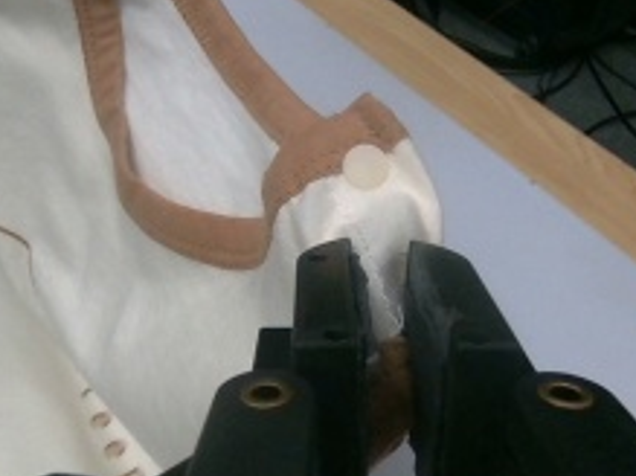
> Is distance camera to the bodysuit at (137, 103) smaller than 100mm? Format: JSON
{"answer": false}
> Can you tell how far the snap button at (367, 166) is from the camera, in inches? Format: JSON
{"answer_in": 4.1}
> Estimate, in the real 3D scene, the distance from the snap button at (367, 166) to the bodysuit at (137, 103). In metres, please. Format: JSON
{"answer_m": 0.089}
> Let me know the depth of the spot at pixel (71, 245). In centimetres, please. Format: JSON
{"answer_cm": 19.0}
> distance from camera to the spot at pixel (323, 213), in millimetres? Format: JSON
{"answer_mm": 103}
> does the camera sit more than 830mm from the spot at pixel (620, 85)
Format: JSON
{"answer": true}
